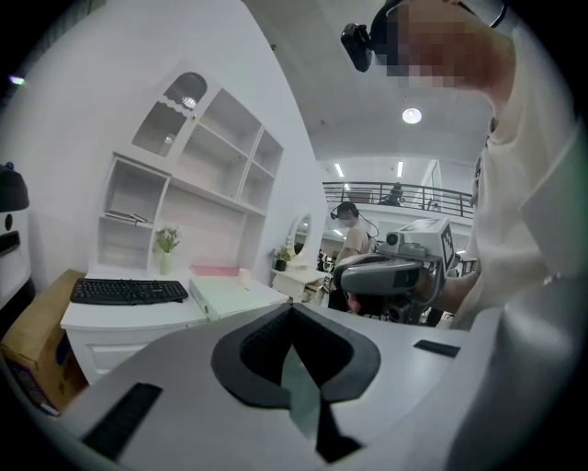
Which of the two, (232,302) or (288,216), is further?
(288,216)

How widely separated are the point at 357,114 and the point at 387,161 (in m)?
1.89

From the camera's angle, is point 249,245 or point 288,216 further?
point 288,216

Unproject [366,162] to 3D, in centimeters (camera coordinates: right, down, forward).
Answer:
(272.9, -270.4, 435.6)

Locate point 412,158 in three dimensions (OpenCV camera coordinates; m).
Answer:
(4.129, -2.662, 3.484)

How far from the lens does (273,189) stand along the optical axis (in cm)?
108.7

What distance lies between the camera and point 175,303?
40.9 cm

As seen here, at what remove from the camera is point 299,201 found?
1.87 metres

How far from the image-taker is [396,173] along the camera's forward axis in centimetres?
387.1

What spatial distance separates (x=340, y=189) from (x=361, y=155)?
1412 millimetres

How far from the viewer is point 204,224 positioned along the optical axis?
2.956 feet

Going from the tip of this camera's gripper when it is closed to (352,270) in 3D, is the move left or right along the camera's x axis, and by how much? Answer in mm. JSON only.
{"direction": "right", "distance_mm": 53}

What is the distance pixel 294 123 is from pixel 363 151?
3.84m

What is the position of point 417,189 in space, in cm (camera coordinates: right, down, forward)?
(403.9, -151.8, 340.8)

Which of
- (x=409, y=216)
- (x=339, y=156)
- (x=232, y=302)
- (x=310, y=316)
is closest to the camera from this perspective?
(x=310, y=316)

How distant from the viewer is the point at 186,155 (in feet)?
2.27

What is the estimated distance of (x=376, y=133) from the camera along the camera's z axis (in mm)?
3625

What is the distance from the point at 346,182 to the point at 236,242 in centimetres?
454.2

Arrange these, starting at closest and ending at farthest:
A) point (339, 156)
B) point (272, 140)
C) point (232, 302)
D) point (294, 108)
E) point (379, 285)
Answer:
point (379, 285) → point (232, 302) → point (272, 140) → point (294, 108) → point (339, 156)

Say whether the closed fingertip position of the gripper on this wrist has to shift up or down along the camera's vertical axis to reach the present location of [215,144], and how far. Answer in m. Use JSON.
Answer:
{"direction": "up", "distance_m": 0.629}

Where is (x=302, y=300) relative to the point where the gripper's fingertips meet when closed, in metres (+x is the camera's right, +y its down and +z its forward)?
(0.114, 0.632, 1.295)

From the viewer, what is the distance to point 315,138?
4617 millimetres

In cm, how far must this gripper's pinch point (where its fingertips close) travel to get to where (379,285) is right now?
8.4

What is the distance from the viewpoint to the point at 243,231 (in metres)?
1.18

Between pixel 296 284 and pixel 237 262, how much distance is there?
0.64 metres

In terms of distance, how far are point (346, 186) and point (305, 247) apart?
3.56m

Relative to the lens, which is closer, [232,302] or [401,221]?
[232,302]
